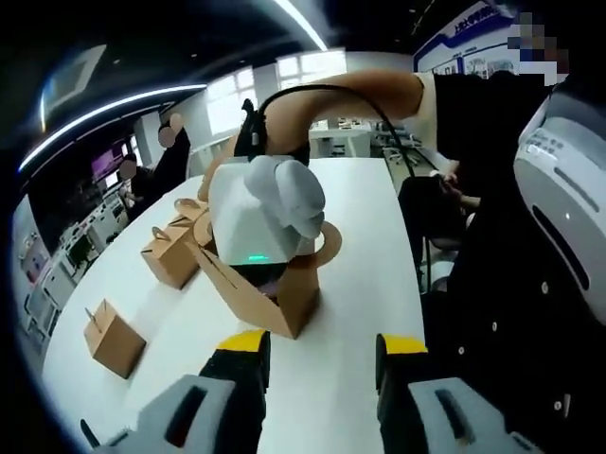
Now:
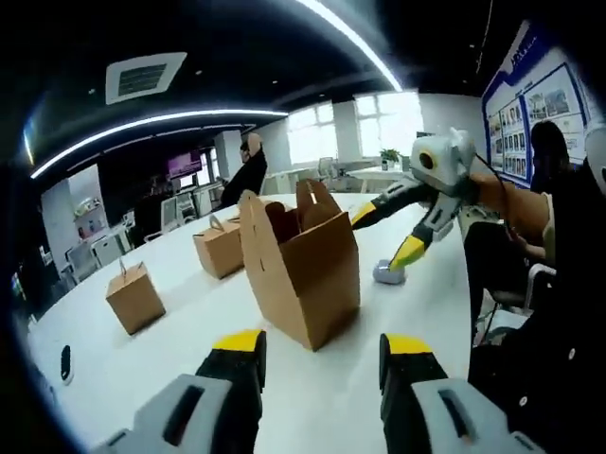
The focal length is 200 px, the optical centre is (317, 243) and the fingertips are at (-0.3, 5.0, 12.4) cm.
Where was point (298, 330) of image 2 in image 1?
[278, 326]
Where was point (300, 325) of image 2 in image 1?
[279, 323]
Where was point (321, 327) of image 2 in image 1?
[296, 319]
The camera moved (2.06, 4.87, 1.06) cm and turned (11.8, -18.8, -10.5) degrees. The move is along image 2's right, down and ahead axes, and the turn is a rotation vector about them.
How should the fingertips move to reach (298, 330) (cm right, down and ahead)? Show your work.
Match in image 1: (278, 326)
Lens distortion: small
With the camera's turn undone = (278, 326) rotated by (-11.8, 18.8, 10.5) degrees = (324, 373)
Disparity in y = 373 - 330 = 43 px
Pixels from centre = 373 - 243 = 130 px
Depth = (focal length * move down - pixels from centre * move ahead) / disparity = (200 * 4.87 - 130 * 1.06) / 43 = (974 - 137.8) / 43 = 836.2 / 43 = 19.4 cm
Right of the camera: about -2.0 cm
Down from the camera: about 9.1 cm
From the fingertips = (right, down, depth) - fingertips = (-2.0, 9.1, 19.4) - (-0.3, 5.0, 12.4) = (-1.7, 4.1, 7.0) cm
Between the fingers? no
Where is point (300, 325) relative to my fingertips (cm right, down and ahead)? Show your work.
Match in image 1: (279, 323)
Lens distortion: small
With the camera's turn undone = (279, 323) rotated by (-11.8, 18.8, 10.5) degrees = (325, 370)
Disparity in y = 370 - 325 = 45 px
Pixels from centre = 370 - 243 = 127 px
Depth = (focal length * move down - pixels from centre * move ahead) / disparity = (200 * 4.87 - 127 * 1.06) / 45 = (974 - 134.62) / 45 = 839.38 / 45 = 18.7 cm
Right of the camera: about -1.7 cm
Down from the camera: about 8.2 cm
From the fingertips = (right, down, depth) - fingertips = (-1.7, 8.2, 18.7) - (-0.3, 5.0, 12.4) = (-1.4, 3.2, 6.3) cm
Between the fingers? no
